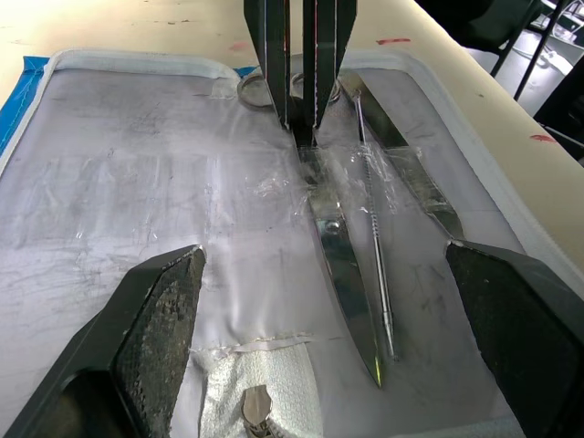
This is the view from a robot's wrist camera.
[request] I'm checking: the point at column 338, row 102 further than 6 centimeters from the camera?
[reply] yes
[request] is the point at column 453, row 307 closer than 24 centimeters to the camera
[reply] yes
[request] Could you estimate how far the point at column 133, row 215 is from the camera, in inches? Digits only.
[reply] 4.8
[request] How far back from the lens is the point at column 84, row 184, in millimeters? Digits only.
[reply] 129
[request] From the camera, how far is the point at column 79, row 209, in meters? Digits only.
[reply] 0.122
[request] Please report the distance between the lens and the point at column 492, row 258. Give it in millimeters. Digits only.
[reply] 79
